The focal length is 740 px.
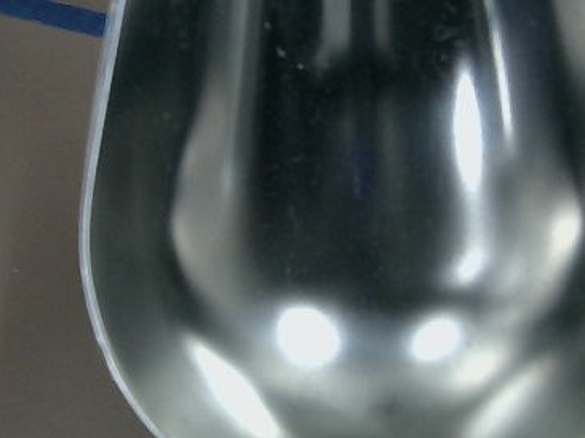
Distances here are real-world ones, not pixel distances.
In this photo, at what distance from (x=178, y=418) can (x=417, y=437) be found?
0.048 metres

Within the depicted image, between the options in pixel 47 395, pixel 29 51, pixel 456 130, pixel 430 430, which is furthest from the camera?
pixel 47 395

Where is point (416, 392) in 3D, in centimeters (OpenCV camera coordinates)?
(2.6, 3.7, 15.5)

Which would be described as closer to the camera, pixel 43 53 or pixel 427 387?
pixel 427 387

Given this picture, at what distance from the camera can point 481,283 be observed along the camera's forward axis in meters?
0.165

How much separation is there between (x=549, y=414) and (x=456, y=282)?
1.33 inches

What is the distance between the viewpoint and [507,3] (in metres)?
0.169

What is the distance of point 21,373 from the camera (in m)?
0.314

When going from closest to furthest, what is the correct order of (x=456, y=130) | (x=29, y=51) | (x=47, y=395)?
(x=456, y=130), (x=29, y=51), (x=47, y=395)

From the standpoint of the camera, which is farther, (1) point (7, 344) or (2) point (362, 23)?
(1) point (7, 344)

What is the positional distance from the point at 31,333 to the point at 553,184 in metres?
0.230

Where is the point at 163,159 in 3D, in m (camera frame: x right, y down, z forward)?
(-0.029, -0.013, 0.165)

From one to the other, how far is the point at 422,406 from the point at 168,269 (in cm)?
6.1

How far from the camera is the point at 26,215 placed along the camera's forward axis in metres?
0.305

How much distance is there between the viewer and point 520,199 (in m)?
0.167

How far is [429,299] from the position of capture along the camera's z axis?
0.539 feet

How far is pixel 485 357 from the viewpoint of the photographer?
0.160 m

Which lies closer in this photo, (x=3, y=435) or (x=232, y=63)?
(x=232, y=63)

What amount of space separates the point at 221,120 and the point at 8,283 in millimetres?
179

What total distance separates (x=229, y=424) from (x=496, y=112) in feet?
0.297

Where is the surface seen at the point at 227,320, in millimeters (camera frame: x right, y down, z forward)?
(-14, 22, 157)

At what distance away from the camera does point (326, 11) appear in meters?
0.174

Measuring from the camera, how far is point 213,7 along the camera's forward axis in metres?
0.169
